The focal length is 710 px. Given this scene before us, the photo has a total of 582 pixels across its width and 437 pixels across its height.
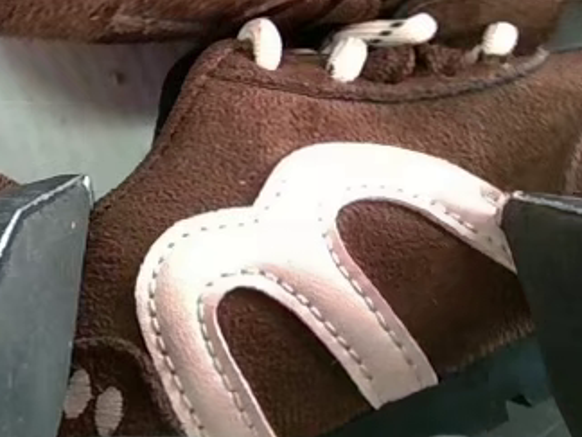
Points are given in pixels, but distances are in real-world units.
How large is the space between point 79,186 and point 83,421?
0.112ft

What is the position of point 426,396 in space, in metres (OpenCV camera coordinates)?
(0.018, 0.024, 0.099)

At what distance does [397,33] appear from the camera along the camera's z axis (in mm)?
127

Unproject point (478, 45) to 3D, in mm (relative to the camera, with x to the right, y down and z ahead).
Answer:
(35, -32, 132)

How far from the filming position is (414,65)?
0.128 m

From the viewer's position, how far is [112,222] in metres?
0.107

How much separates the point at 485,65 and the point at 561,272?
0.165 feet

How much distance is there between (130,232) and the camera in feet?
0.345

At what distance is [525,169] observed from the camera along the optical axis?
11.4 cm

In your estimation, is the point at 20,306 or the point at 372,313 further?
the point at 372,313

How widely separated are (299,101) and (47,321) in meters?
0.054

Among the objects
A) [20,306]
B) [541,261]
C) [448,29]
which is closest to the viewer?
[20,306]

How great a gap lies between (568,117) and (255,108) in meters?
0.050

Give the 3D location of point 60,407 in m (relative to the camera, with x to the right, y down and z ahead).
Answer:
(-0.028, 0.023, 0.086)

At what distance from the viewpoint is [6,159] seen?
14.7 centimetres

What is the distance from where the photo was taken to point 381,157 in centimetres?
11.2

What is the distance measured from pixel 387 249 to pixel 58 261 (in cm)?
4.8

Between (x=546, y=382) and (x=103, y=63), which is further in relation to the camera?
(x=103, y=63)

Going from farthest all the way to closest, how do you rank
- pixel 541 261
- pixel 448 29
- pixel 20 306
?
1. pixel 448 29
2. pixel 541 261
3. pixel 20 306

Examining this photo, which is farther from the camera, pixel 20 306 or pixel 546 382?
pixel 546 382

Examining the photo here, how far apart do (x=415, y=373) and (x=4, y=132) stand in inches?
3.87

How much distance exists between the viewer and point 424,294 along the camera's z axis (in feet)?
0.353

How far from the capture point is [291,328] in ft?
0.338
